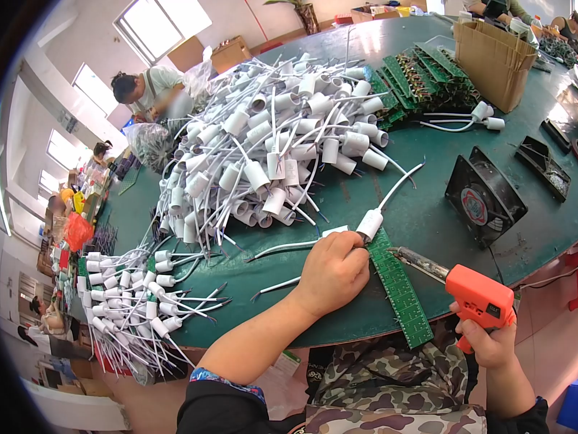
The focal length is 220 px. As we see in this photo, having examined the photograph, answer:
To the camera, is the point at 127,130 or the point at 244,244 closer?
the point at 244,244

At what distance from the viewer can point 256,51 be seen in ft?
9.620

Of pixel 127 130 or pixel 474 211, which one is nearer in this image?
pixel 474 211

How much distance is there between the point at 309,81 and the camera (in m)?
0.355

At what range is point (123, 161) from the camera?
994mm

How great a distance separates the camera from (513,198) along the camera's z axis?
170 millimetres

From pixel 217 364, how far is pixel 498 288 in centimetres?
37.7

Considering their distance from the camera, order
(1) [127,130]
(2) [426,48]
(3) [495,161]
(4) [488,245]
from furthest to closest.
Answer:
(1) [127,130]
(2) [426,48]
(3) [495,161]
(4) [488,245]

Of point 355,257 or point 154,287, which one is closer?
point 355,257

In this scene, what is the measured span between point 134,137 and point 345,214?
81.7 centimetres

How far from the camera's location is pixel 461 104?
33.8cm

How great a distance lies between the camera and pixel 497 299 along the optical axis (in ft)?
0.415

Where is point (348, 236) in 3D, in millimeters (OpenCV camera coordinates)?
(79, 26, 290)

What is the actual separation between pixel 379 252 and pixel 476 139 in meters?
0.339

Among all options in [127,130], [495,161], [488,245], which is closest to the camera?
[488,245]

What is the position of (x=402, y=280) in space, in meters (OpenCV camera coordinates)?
(0.164, 0.095, 0.284)

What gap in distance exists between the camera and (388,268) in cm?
30.0

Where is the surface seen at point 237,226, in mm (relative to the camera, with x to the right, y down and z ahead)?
(-110, 20, 469)

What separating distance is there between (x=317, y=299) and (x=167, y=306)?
14.47 inches

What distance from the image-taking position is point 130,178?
2.997 feet

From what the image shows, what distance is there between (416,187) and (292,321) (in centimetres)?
30.3

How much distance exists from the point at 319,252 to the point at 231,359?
0.694 ft

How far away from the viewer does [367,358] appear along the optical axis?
13.84 inches
